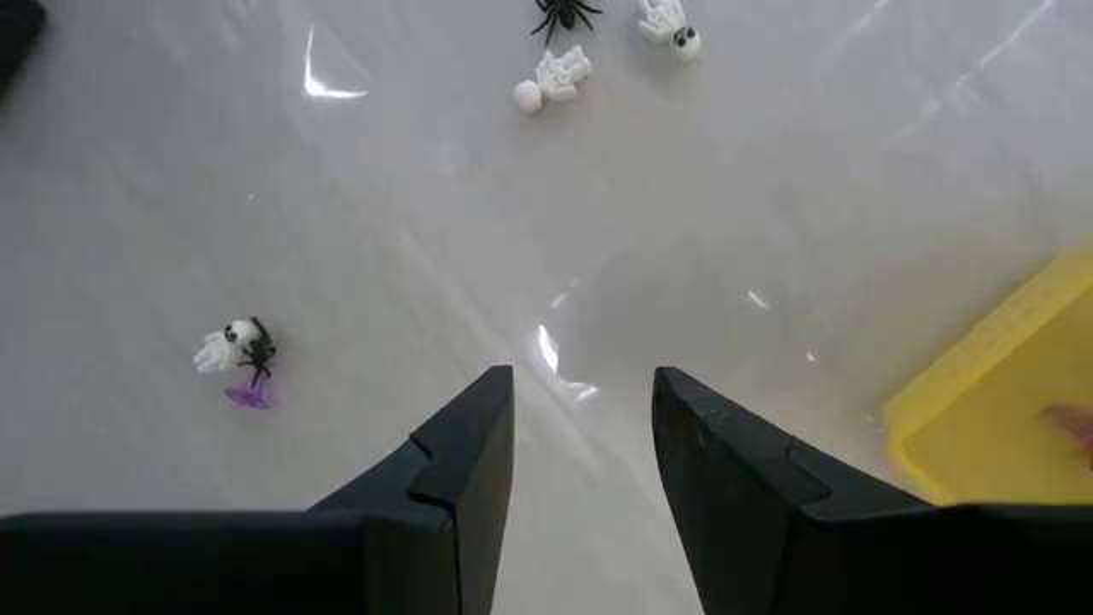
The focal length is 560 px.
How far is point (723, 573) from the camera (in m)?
0.077
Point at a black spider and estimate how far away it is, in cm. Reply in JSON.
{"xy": [260, 351], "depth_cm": 27.0}
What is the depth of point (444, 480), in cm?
6.4
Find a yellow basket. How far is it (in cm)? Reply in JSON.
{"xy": [977, 450], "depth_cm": 20.5}
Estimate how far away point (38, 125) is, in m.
0.306
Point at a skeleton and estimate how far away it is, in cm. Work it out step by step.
Pixel: (666, 28)
Endpoints: (641, 30), (695, 30)
Size in the image = 695 − 641 = 54 px
Real size ≈ 2.2 cm
Distance from the camera = focal length × real size / size in the image = 560 × 2.2 / 54 = 22.8 cm
